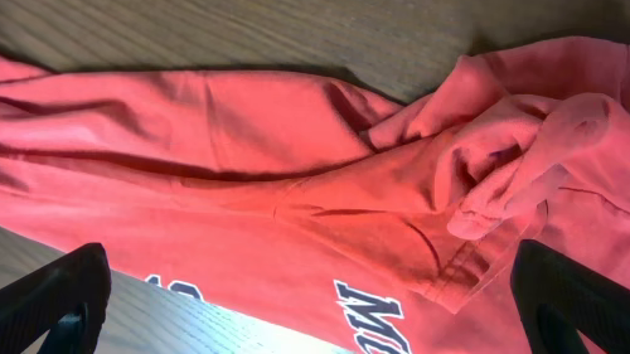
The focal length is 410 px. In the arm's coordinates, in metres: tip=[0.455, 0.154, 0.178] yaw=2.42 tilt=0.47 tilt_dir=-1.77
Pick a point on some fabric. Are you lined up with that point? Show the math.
Fabric: at (326, 208)
Going straight down, the gripper lands at: (371, 181)
Error right in the picture ≈ -0.029 m
Error up in the picture ≈ -0.020 m
Picture right, in the arm's axes = (cos(yaw), sin(yaw)) = (cos(2.42), sin(2.42)) = (-0.751, 0.661)
Picture up, in the arm's axes = (-sin(yaw), cos(yaw)) = (-0.661, -0.751)
Move = error right × picture right + error up × picture up = -0.029 × (-0.751, 0.661) + (-0.020) × (-0.661, -0.751) = (0.035, -0.004) m
Target = tip + move = (0.455, 0.154) + (0.035, -0.004) = (0.490, 0.150) m
Distance to move = √(0.035² + (-0.004)²) = 0.035 m
Lined up (within 0.02 m)? 0.035 ≥ 0.02, so no
